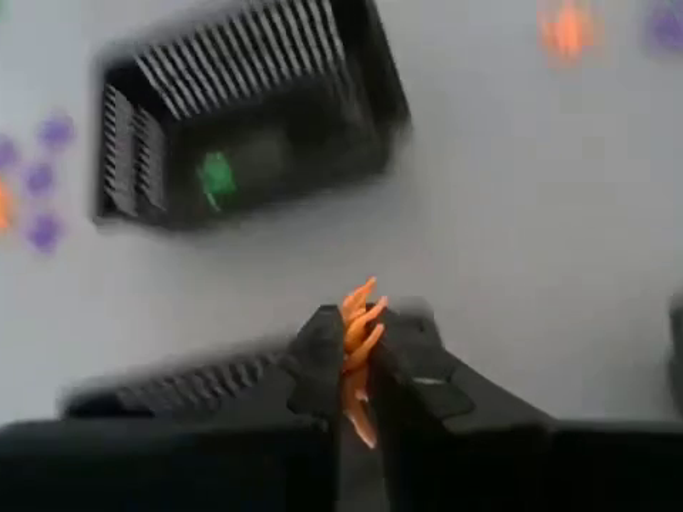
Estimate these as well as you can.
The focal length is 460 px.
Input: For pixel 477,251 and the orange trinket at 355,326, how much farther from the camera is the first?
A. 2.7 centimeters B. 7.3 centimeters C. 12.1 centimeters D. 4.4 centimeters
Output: C
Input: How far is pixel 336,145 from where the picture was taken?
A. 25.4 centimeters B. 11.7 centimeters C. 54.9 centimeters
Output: A
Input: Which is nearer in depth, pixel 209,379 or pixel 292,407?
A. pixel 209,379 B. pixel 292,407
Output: B
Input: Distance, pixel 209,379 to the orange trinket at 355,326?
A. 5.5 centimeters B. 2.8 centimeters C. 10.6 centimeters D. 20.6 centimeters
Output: C
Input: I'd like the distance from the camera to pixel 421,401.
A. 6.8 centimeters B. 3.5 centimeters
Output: A
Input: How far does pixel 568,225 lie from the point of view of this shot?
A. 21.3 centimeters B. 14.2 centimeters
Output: A
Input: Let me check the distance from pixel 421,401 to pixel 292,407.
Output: 1.9 centimeters.
